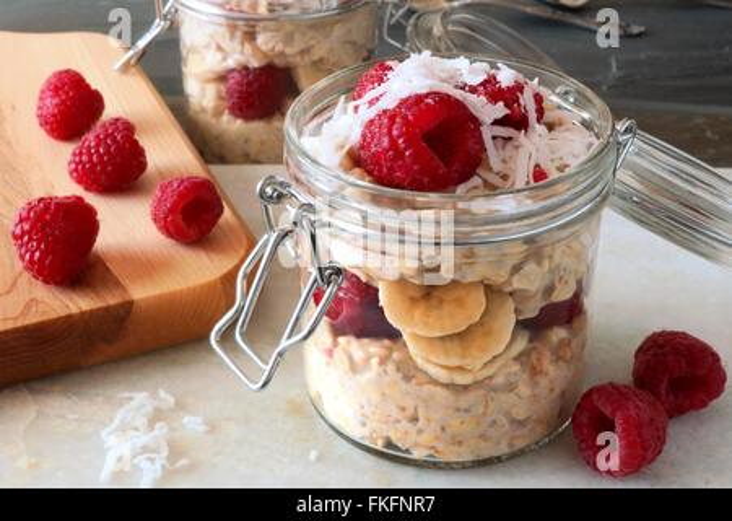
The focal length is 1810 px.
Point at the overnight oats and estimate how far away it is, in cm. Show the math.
Position in the image: (462, 269)
Edge pixels: (436, 57), (459, 464)
Size in the image = sqrt((459 - 436)^2 + (464 - 57)^2) = 408 px
True size ≈ 9.5 cm
Depth = focal length * true size / size in the image = 1810 * 9.5 / 408 = 42.1 cm
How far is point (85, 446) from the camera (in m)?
0.452
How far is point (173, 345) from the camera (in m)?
0.490
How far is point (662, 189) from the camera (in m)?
0.483
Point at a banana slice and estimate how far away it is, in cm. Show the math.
Position in the image: (480, 373)
Edge pixels: (431, 376), (527, 344)
Size in the image = sqrt((527 - 431)^2 + (376 - 344)^2) = 101 px
True size ≈ 2.4 cm
Depth = focal length * true size / size in the image = 1810 * 2.4 / 101 = 43.0 cm
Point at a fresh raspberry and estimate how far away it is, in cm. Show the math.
Position in the image: (422, 144)
Edge pixels: (358, 152), (482, 135)
Size in the image = sqrt((482 - 358)^2 + (152 - 135)^2) = 125 px
True size ≈ 2.9 cm
Depth = focal length * true size / size in the image = 1810 * 2.9 / 125 = 42.0 cm
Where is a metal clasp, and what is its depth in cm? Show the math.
Position in the image: (254, 288)
Edge pixels: (251, 388), (298, 194)
Size in the image = sqrt((298 - 251)^2 + (388 - 194)^2) = 200 px
True size ≈ 4.8 cm
Depth = focal length * true size / size in the image = 1810 * 4.8 / 200 = 43.4 cm
